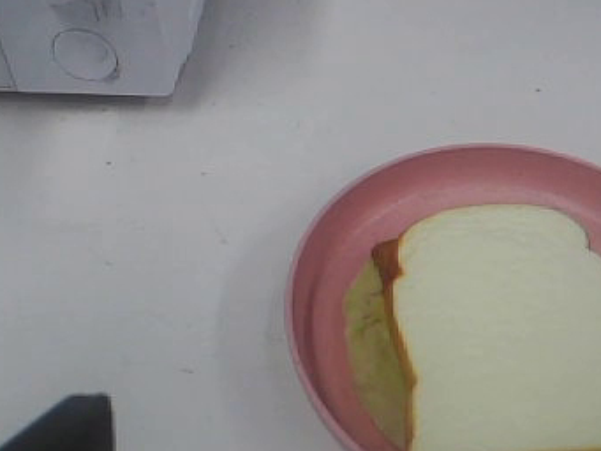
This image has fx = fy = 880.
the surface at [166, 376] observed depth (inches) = 16.5
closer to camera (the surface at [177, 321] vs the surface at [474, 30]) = surface at [177, 321]
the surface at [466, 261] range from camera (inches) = 15.4
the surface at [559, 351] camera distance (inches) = 14.1
